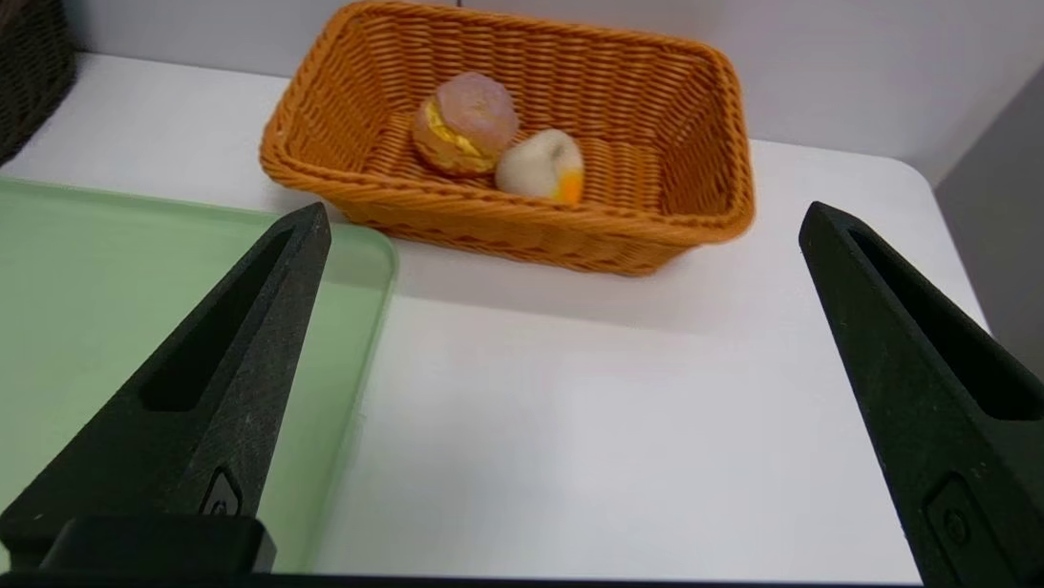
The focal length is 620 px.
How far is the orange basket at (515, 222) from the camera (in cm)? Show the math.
Real span: about 29.5 cm
Edge pixels: (277, 105), (751, 171)
Apparent span = sqrt((751 - 277)^2 + (171 - 105)^2) = 479 px
Depth = focal length * real span / apparent span = 620 * 29.5 / 479 = 38.2 cm
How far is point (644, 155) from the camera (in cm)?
49.0
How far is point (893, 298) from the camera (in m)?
0.090
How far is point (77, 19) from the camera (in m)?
0.527
